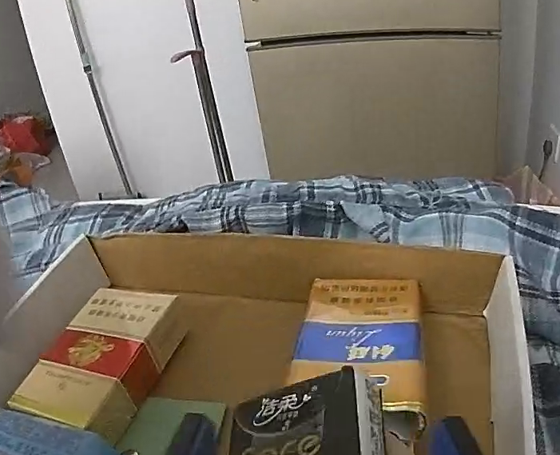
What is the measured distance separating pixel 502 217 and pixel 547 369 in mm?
89

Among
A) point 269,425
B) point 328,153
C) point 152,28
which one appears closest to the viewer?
point 269,425

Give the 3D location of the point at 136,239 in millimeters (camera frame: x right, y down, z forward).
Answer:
(-83, 5, 277)

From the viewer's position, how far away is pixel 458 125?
100.1cm

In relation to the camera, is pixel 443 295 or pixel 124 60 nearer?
pixel 443 295

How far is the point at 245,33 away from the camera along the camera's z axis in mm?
979

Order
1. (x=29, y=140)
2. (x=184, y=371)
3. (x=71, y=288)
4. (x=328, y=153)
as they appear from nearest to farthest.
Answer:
(x=184, y=371) → (x=71, y=288) → (x=328, y=153) → (x=29, y=140)

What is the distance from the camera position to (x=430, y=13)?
2.898ft

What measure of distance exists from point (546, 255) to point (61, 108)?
1.816 m

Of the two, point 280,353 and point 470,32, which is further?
point 470,32

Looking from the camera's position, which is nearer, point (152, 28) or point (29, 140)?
point (152, 28)

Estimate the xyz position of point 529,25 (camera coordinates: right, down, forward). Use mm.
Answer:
(743, -653, 1287)

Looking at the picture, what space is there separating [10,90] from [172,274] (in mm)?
3373

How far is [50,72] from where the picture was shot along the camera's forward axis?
161.9cm

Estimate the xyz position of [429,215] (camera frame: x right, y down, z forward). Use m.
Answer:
(0.086, -0.008, 0.277)

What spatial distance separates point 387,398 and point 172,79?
1.571 metres

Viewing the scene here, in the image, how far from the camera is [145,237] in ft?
0.899

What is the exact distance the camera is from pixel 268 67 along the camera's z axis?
101.1cm

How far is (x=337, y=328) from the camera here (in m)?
0.212

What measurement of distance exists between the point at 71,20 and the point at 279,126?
962mm

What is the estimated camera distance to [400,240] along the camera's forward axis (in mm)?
279

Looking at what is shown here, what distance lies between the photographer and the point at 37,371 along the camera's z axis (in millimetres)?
212

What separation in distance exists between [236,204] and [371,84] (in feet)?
2.524
